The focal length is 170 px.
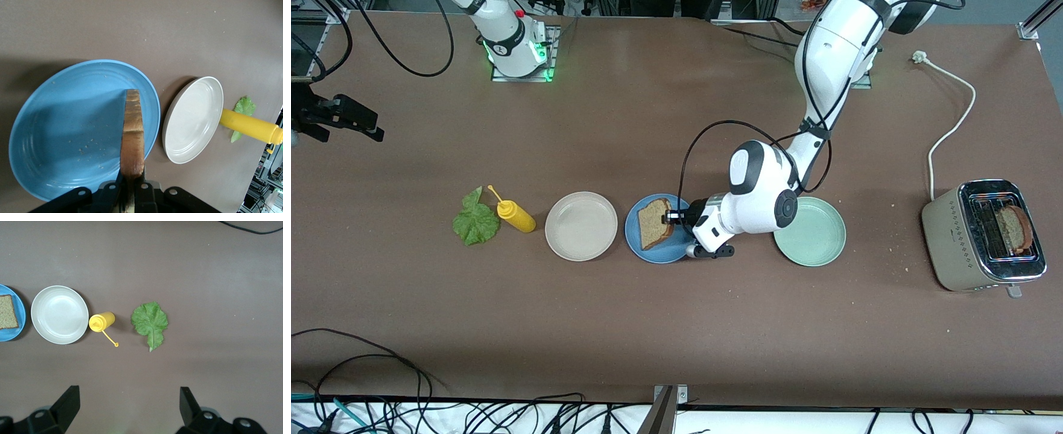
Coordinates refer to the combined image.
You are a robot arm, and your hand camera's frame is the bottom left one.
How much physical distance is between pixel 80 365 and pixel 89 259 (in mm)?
374

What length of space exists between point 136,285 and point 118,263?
0.312ft

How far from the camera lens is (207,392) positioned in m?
0.63

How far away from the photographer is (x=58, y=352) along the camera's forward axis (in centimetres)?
62.4

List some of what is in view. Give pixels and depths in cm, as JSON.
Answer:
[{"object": "lettuce leaf", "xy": [150, 321], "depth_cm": 57.8}]

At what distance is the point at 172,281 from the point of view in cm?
56.9

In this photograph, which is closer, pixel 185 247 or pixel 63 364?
pixel 185 247

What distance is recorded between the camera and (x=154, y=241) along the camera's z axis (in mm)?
548

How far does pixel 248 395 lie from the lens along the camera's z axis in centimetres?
63.1

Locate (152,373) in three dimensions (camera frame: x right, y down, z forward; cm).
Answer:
(3.5, 16.5, 62.7)

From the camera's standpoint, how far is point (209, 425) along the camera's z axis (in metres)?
0.10

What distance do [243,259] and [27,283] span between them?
727 millimetres

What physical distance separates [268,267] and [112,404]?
2.376 ft

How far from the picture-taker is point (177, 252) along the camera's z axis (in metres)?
0.55

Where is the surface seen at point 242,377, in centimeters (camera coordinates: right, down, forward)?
(36.6, 17.7, 61.9)

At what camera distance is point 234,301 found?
57.3 centimetres

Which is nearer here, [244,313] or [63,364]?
[244,313]

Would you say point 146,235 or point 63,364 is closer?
point 146,235
